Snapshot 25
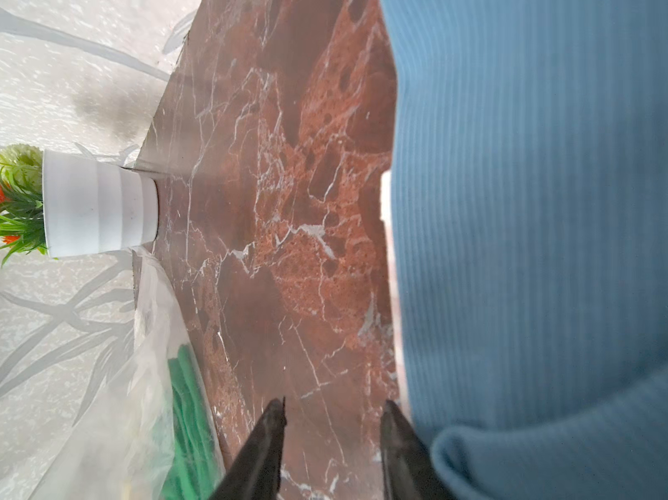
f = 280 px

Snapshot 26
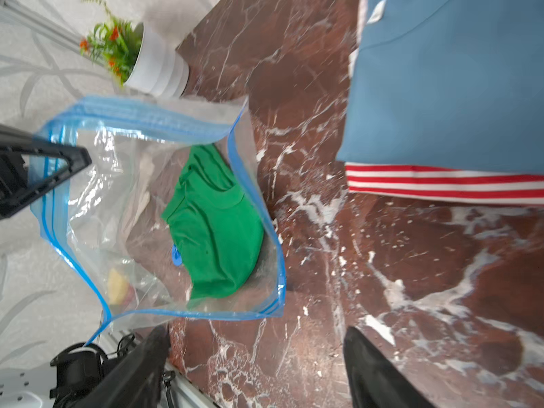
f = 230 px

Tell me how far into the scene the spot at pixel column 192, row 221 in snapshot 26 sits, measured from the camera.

The spot at pixel column 192, row 221 in snapshot 26 appears at a camera distance of 39.9 cm.

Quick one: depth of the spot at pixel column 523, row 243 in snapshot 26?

From where the picture was taken, the spot at pixel column 523, row 243 in snapshot 26 is about 17.1 cm away.

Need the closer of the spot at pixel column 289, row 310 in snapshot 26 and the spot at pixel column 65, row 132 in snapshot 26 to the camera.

Between the spot at pixel column 289, row 310 in snapshot 26 and the spot at pixel column 65, row 132 in snapshot 26, the one closer to the camera is the spot at pixel column 65, row 132 in snapshot 26.

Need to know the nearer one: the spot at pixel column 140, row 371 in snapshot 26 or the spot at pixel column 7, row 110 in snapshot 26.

Between the spot at pixel column 7, row 110 in snapshot 26 and the spot at pixel column 140, row 371 in snapshot 26, the nearer to the camera turns out to be the spot at pixel column 140, row 371 in snapshot 26.

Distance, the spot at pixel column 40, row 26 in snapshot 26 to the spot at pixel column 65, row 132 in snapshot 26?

The direct distance between the spot at pixel column 40, row 26 in snapshot 26 and the spot at pixel column 65, row 132 in snapshot 26 works out to 73.5 cm.

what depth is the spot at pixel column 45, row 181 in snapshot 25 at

The distance between the camera and the spot at pixel column 45, row 181 in snapshot 25 comes out to 30.8 cm.

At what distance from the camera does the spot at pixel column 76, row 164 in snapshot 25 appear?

The distance between the lens and the spot at pixel column 76, row 164 in snapshot 25 is 33.9 cm.

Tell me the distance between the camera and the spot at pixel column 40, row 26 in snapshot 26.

The distance between the lens and the spot at pixel column 40, row 26 in snapshot 26 is 57.7 cm.

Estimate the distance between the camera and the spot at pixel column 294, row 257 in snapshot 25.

The spot at pixel column 294, row 257 in snapshot 25 appears at a camera distance of 15.4 cm.

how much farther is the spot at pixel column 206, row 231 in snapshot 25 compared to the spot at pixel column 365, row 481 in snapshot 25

Depth-wise, the spot at pixel column 206, row 231 in snapshot 25 exceeds the spot at pixel column 365, row 481 in snapshot 25 by 13.6 cm.

